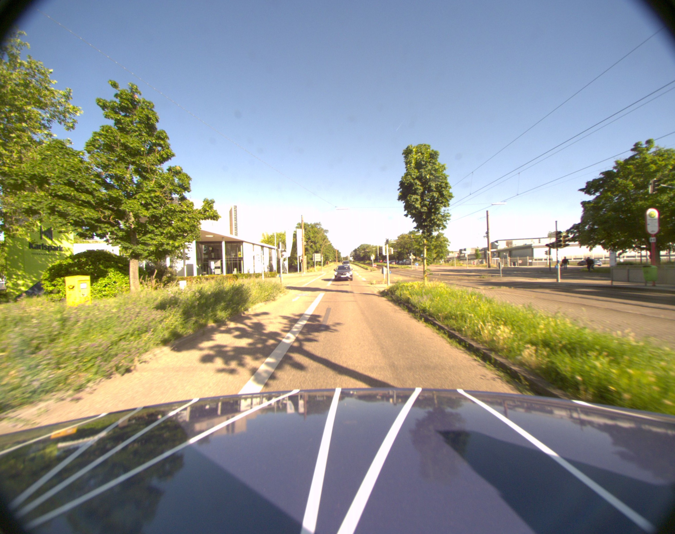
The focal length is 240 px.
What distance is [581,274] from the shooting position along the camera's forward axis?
24.4 m

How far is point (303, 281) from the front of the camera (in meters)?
26.2

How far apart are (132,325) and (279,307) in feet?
18.7

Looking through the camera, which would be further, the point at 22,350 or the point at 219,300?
the point at 219,300

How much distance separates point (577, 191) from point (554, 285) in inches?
815

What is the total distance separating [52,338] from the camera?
3.81 meters

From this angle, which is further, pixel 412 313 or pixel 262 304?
pixel 262 304

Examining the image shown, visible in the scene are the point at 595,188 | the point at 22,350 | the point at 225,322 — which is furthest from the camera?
the point at 595,188

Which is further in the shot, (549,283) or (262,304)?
(549,283)

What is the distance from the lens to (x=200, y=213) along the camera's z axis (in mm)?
15397

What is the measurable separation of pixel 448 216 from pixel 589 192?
28.1 meters

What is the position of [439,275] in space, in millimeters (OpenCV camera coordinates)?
(11756, 650, 27689)

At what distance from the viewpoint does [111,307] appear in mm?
6079

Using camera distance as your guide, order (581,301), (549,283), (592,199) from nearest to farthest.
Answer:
(581,301) → (549,283) → (592,199)

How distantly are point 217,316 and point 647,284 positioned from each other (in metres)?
18.6

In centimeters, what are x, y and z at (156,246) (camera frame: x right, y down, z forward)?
(-943, -119, 1226)

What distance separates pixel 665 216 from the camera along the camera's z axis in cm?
2290

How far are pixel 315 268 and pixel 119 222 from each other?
156 ft

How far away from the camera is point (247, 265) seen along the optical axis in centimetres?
5263

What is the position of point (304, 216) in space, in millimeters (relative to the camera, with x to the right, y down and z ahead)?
(-6641, -10101, 45510)

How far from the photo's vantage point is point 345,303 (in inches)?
423

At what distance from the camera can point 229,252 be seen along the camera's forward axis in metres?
53.5

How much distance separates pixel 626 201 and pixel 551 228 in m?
18.3
